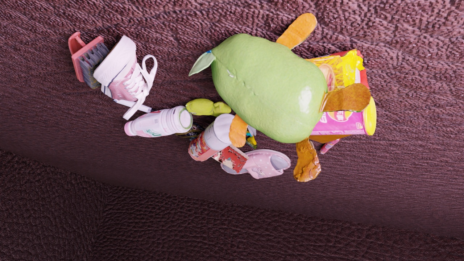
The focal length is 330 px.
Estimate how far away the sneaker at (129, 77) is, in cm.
61.0
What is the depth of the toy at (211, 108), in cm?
77.1
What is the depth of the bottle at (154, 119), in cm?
86.7
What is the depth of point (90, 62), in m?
0.599
